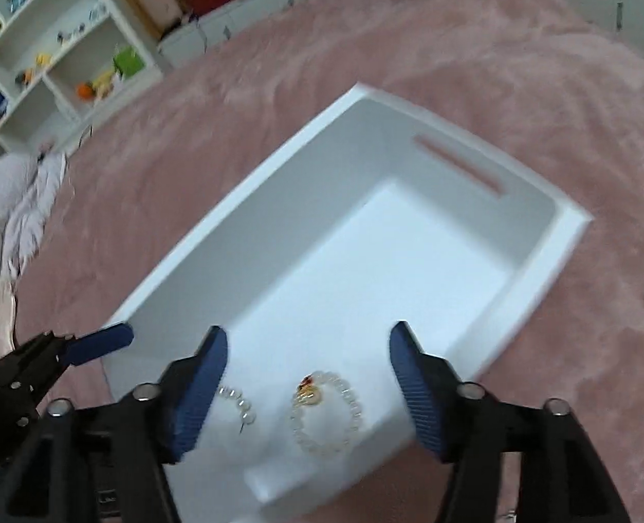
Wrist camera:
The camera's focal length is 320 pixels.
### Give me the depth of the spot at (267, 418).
Approximately 0.23 m

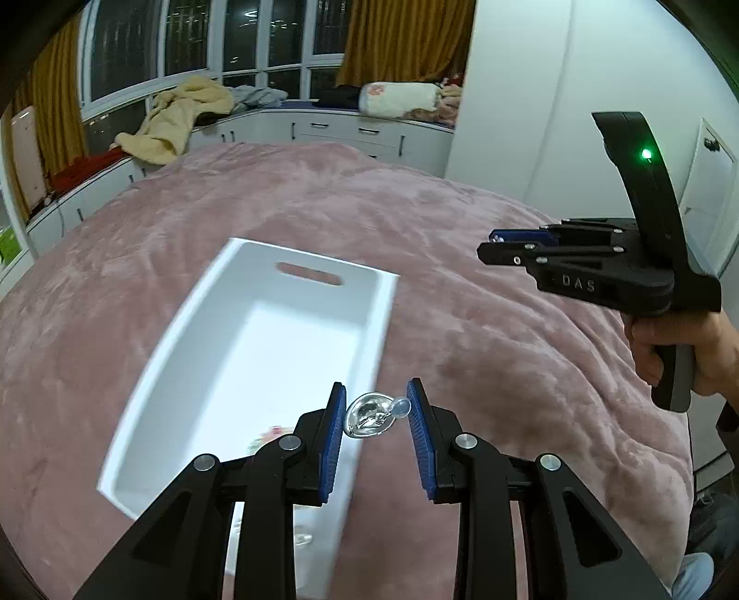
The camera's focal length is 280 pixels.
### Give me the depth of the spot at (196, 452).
Approximately 0.23 m

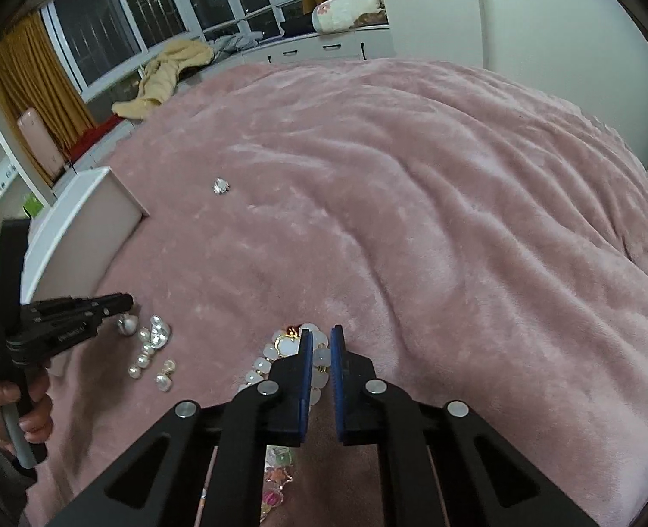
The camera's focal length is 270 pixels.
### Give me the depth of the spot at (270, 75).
Approximately 0.59 m

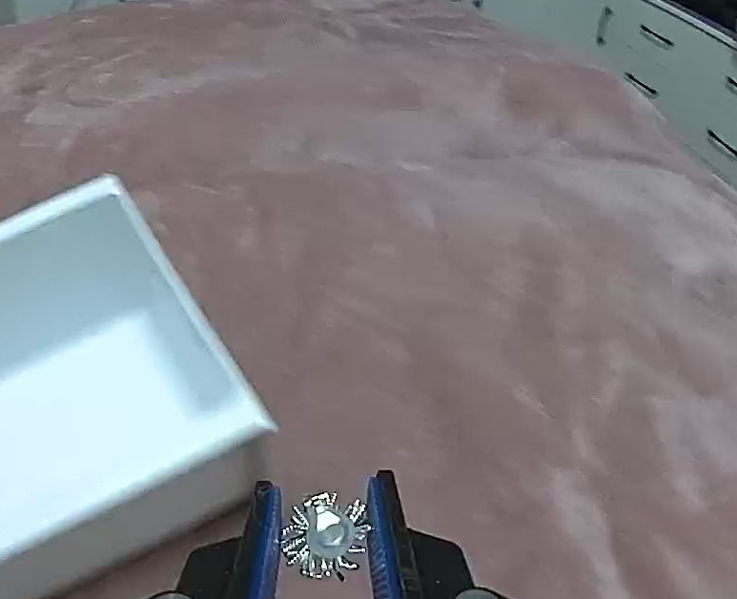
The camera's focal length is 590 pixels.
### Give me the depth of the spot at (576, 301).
Approximately 0.42 m

